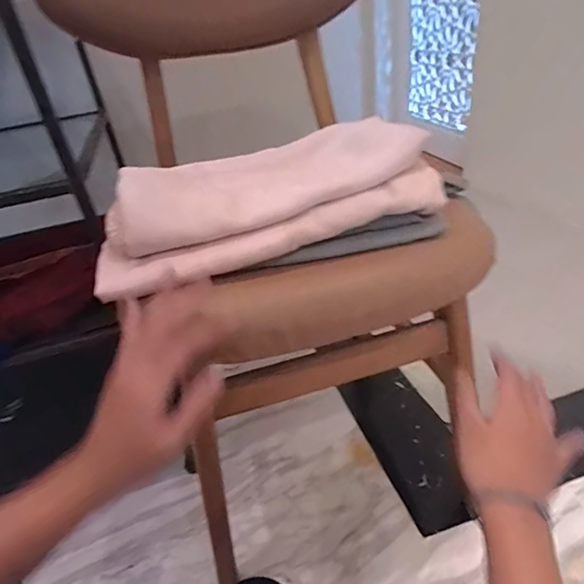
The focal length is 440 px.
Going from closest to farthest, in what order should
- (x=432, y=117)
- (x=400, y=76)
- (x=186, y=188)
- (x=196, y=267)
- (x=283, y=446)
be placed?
(x=196, y=267) → (x=186, y=188) → (x=283, y=446) → (x=432, y=117) → (x=400, y=76)

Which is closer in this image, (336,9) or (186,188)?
(186,188)

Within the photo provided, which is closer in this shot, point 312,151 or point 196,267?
point 196,267

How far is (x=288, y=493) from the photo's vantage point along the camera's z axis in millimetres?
752

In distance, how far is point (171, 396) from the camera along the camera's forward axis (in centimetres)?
32.8

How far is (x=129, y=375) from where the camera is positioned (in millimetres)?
344

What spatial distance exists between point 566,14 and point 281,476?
182.7cm

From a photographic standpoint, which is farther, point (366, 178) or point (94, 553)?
point (94, 553)

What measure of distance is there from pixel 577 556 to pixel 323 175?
64.5 cm

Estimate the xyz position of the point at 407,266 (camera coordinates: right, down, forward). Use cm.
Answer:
(10.9, -2.4, 41.2)

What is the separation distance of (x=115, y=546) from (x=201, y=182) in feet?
2.007

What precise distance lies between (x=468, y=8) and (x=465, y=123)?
45.6cm

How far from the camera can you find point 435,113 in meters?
2.132

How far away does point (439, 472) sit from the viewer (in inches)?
28.46

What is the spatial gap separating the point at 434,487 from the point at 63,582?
60.0cm

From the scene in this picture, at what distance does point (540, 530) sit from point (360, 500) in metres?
0.455

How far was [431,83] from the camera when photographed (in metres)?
2.085

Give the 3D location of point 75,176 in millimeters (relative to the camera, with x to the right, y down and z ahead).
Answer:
(-278, -148, 562)

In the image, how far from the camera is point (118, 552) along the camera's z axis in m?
0.703

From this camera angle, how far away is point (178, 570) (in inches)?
26.14

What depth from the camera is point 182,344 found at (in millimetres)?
333

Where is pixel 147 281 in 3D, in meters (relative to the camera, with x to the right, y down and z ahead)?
(-0.135, -0.010, 0.410)

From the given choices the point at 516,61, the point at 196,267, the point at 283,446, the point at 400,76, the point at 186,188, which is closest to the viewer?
the point at 196,267
